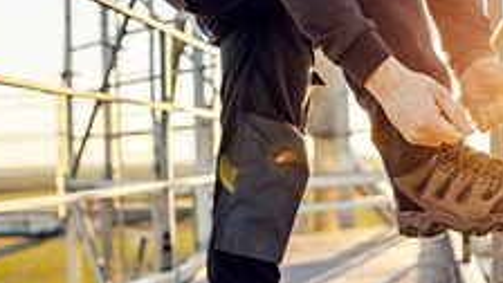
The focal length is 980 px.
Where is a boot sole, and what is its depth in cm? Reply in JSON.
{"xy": [472, 225], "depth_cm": 158.2}
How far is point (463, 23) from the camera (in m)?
1.815
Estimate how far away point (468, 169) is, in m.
1.624
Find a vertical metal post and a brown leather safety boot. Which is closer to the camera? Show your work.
Vertical metal post: at (165, 160), depth ≈ 366.0 cm
Brown leather safety boot: at (472, 194), depth ≈ 158.6 cm
Comparison: 158.6 < 366.0
Answer: brown leather safety boot
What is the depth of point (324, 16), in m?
1.424
